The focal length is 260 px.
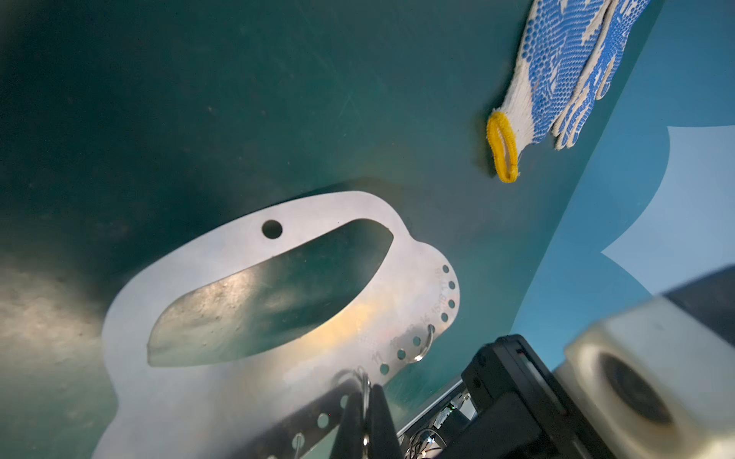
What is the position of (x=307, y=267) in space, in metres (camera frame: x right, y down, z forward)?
(-0.029, 0.006, 0.136)

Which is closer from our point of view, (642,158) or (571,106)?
(571,106)

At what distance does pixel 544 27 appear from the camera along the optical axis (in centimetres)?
17.9

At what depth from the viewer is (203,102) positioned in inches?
3.24

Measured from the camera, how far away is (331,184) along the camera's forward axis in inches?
4.94

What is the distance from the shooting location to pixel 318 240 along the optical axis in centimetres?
13.4

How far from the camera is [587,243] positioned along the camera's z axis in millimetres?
501

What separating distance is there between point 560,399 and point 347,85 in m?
0.17

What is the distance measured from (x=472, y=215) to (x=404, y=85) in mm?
144

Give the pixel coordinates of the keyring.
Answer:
(429, 344)

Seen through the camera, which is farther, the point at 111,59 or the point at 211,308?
the point at 211,308

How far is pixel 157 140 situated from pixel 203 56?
2.8 cm

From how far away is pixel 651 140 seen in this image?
0.44m

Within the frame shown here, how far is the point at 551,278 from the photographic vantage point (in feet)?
1.78

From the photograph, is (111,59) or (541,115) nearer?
(111,59)

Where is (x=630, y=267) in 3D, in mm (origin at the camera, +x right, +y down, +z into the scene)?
(495, 19, 473)

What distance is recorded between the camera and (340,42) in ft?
0.34
